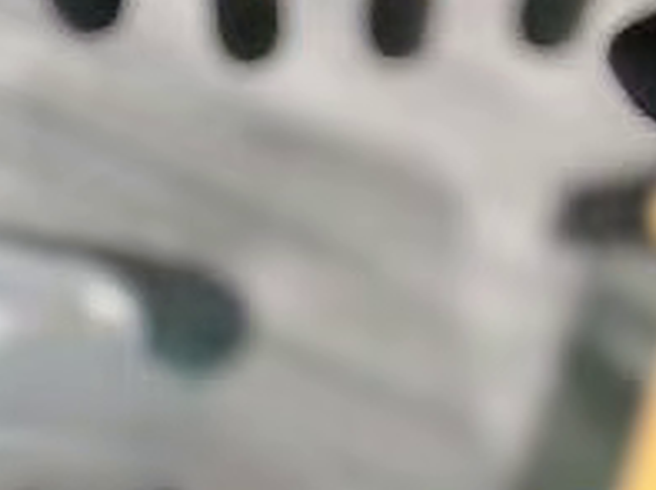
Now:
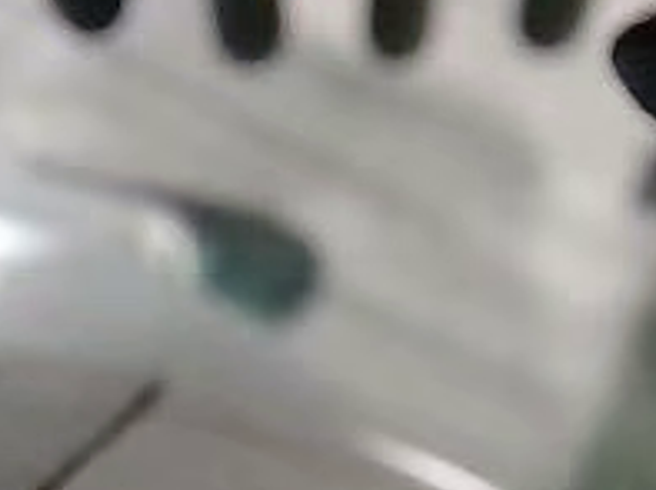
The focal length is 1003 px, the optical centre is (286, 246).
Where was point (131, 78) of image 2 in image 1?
[50, 128]
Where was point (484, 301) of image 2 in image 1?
[409, 341]
